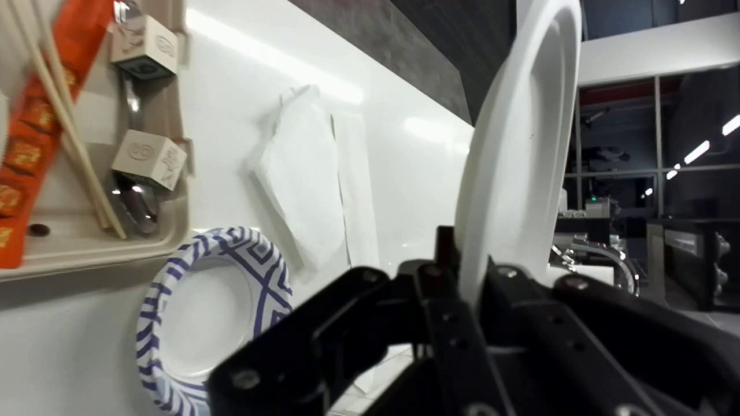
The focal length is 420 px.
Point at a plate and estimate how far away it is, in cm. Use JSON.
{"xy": [219, 293], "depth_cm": 37.2}
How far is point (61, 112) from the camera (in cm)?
25.4
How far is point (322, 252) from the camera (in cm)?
48.0
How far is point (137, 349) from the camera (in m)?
0.278
